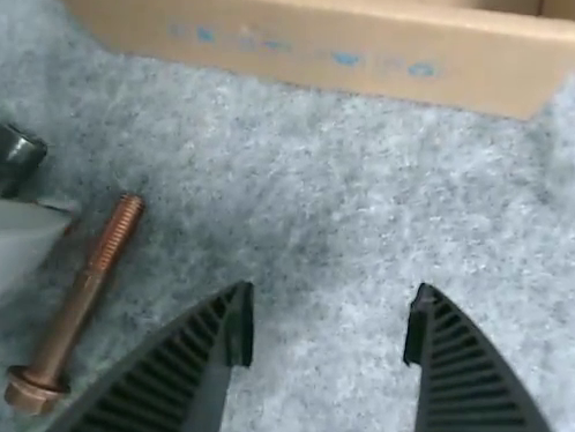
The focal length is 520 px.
(1) What's the range from the camera to the cardboard box at (336,31)? Use a full sentence.
Solution: The range from the camera to the cardboard box at (336,31) is 140 mm.
(2) Let me know the depth of the copper bolt at (80,299). Use a full sentence.
Solution: The camera is separated from the copper bolt at (80,299) by 170 mm.
(3) What distance is the point at (566,144) from the camera at? Use a full sentence.
Solution: The point at (566,144) appears at a camera distance of 168 mm.
(4) Along the viewing direction, how far away is the point at (424,135)? Use a full sentence.
Solution: From where the picture was taken, the point at (424,135) is about 174 mm away.
(5) The point at (409,207) is how far from the camera? Use a full sentence.
Solution: Relative to the camera, the point at (409,207) sits at a depth of 170 mm.
(6) What depth does the camera see the point at (149,30) at? Use a full sentence.
Solution: Measured from the camera, the point at (149,30) is 165 mm away.
(7) camera to the point at (292,430) distance pls
Use a full sentence.
Solution: From the look of it, the point at (292,430) is 162 mm from the camera.
